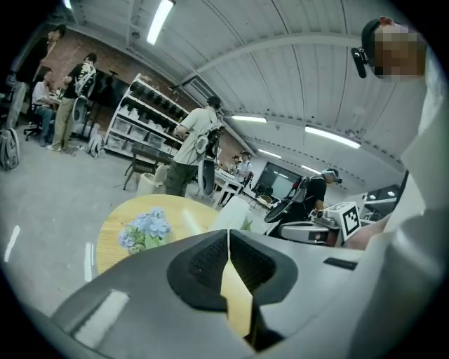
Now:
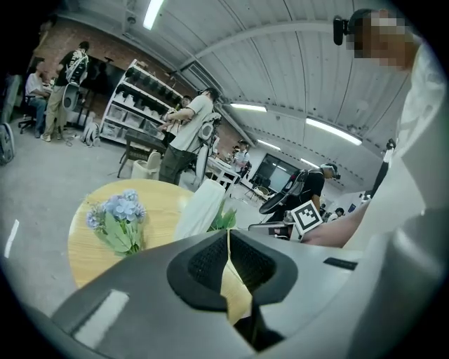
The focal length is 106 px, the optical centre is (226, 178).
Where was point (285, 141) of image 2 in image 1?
[286, 150]
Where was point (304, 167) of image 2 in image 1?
[305, 173]
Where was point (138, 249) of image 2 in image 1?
hidden
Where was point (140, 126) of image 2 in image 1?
[145, 139]
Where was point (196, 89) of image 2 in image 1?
[198, 103]
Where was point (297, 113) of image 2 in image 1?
[296, 122]
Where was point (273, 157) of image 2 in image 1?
[275, 165]
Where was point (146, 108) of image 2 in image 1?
[150, 121]
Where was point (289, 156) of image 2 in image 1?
[290, 164]
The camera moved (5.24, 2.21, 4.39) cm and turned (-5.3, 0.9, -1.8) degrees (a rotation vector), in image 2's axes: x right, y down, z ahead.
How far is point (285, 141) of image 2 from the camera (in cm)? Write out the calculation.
In image 1: (286, 150)
Lens distortion: too large to triangulate
Depth: about 393.2 cm
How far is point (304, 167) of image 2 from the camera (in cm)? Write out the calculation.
In image 1: (305, 173)
Lens distortion: too large to triangulate
Depth: about 443.4 cm
